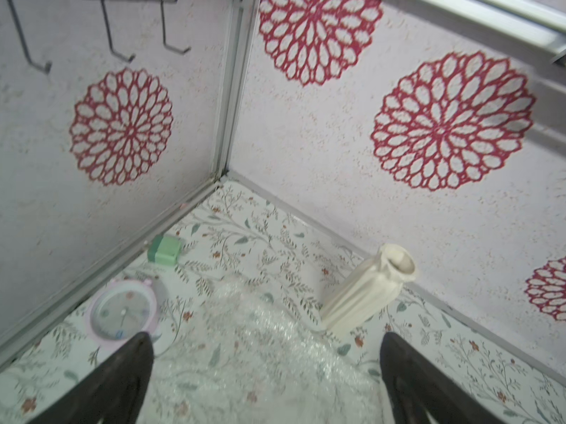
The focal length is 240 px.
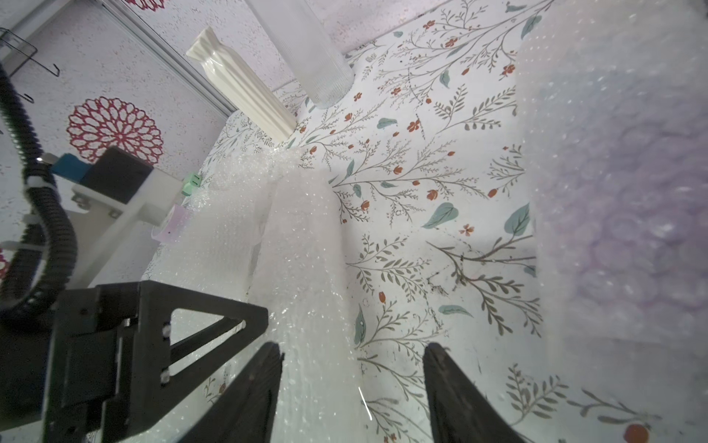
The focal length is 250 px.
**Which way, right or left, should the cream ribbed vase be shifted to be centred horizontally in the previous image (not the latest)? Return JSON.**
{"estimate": "left"}

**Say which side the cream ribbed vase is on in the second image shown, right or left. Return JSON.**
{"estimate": "left"}

